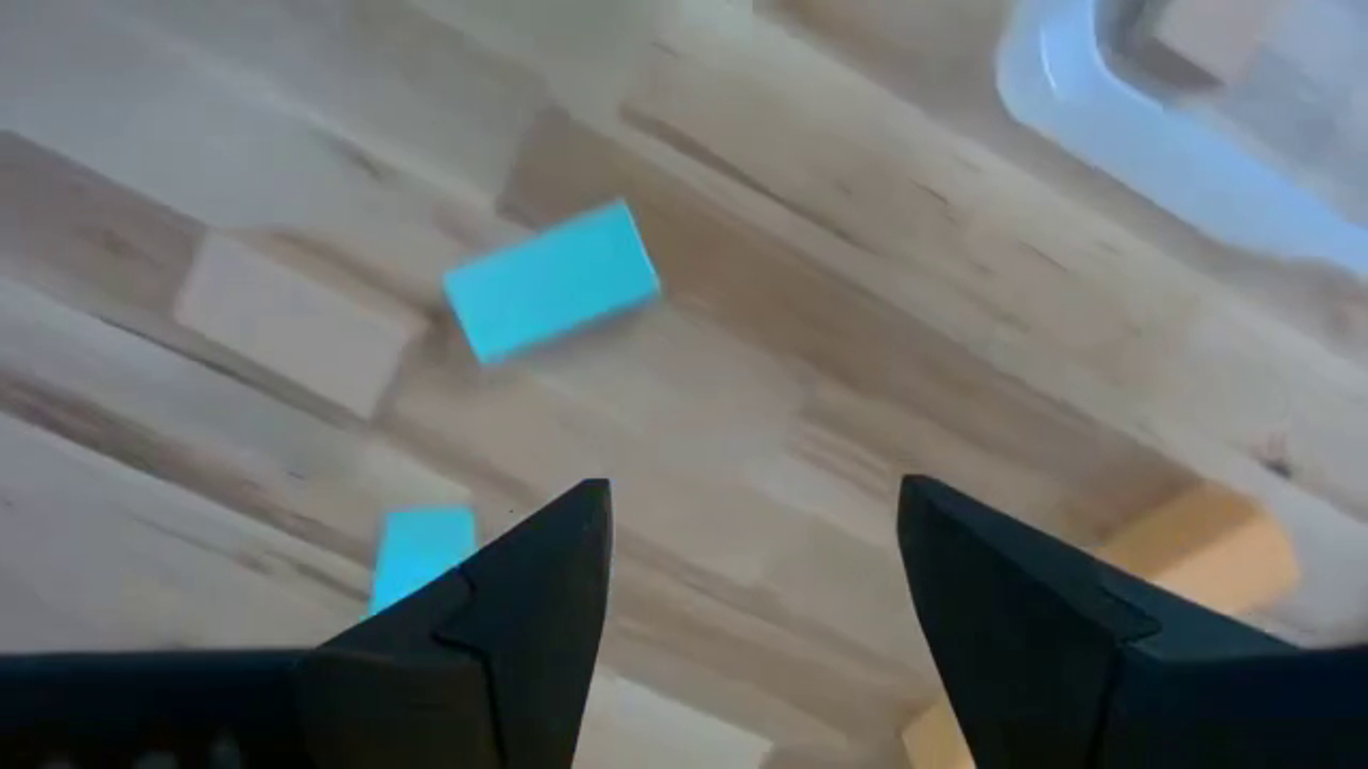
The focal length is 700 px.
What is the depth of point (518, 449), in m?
0.240
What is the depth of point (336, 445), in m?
0.237
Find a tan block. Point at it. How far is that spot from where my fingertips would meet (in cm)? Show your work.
Where the fingertips would meet: pixel (765, 503), depth ≈ 10.9 cm
Tan block: pixel (289, 321), depth ≈ 22.8 cm
Forward = object depth - fingertip depth = 22.8 - 10.9 = 11.9 cm
Right of the fingertips ≈ -14.6 cm
Down from the fingertips ≈ -4.0 cm
Distance = √(forward² + right² + down²) = √(11.9² + (-14.6)² + (-4.0)²) = 19.3 cm
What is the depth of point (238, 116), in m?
0.214
